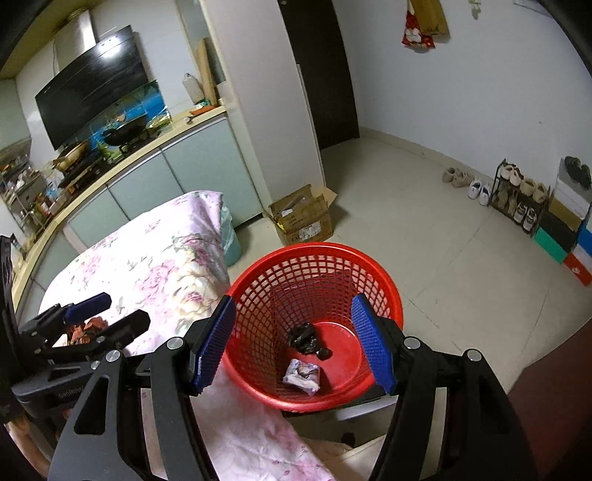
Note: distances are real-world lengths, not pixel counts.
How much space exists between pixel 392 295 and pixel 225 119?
1.16 meters

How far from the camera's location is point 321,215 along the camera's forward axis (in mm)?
1120

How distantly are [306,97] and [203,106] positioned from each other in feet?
2.54

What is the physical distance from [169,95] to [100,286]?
4.849 feet

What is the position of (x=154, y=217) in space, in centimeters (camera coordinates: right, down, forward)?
(-32.3, -5.9, 45.5)

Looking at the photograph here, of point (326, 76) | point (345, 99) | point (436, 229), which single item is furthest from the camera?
point (345, 99)

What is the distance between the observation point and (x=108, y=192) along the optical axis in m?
0.89

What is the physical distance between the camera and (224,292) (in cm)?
32.0

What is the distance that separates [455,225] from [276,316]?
121.4cm

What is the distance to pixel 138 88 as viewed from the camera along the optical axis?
3.137 feet

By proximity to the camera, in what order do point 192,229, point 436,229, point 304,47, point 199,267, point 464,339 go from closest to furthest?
point 199,267, point 192,229, point 464,339, point 436,229, point 304,47

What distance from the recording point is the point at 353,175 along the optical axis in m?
1.63

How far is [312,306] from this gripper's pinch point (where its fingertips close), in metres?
0.26

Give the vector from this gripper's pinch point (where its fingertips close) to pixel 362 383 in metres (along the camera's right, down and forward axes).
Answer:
(0.060, 0.089, 0.040)

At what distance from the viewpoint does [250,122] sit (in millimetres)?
858

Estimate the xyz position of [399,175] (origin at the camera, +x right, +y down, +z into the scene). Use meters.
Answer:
(0.788, -0.504, 1.511)

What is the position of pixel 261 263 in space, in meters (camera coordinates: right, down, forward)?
(-0.042, 0.026, 0.296)

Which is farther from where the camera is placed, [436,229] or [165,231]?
[436,229]

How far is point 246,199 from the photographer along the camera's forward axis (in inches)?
53.82

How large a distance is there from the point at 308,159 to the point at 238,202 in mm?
512

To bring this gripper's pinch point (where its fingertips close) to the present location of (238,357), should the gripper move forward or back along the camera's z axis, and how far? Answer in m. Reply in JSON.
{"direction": "forward", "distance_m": 0.102}

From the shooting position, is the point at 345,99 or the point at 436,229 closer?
the point at 436,229

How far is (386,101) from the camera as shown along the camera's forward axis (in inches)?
64.43

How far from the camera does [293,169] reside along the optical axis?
109.0 cm

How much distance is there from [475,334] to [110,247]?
1262 millimetres

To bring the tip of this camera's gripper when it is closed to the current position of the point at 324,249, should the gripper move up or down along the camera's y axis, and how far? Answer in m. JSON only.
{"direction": "up", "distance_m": 0.028}

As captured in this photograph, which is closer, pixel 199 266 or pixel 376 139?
pixel 199 266
